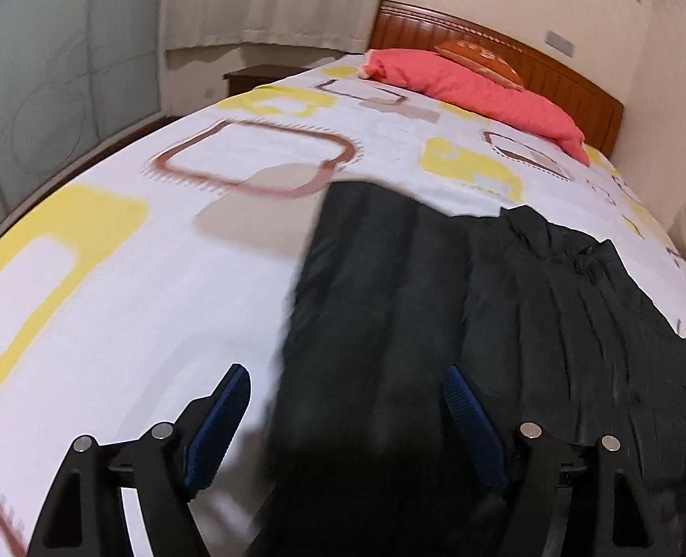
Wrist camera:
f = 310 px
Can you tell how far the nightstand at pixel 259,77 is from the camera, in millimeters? ~1113 millimeters
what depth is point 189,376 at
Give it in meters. ~0.150 meters
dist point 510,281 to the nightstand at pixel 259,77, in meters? ~1.371 meters
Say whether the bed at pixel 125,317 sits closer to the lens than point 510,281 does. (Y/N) Y
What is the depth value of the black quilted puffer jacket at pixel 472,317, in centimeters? ~17.6 centimeters
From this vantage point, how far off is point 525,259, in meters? ~0.235 meters
